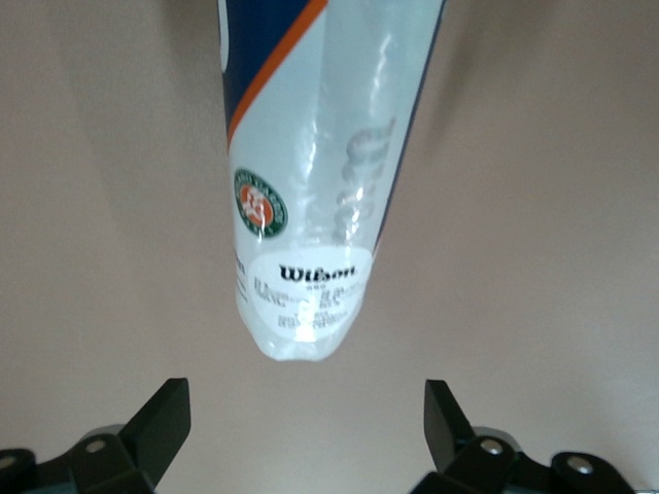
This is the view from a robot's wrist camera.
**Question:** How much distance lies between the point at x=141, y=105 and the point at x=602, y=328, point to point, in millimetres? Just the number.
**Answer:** 392

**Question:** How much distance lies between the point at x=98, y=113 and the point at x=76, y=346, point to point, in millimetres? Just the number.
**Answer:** 225

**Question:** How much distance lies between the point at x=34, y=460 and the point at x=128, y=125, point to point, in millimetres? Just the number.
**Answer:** 151

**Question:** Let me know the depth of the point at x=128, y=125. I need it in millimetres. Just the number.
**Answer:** 195

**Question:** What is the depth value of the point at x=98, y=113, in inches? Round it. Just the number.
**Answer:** 8

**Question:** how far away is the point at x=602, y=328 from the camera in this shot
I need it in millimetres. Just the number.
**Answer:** 349

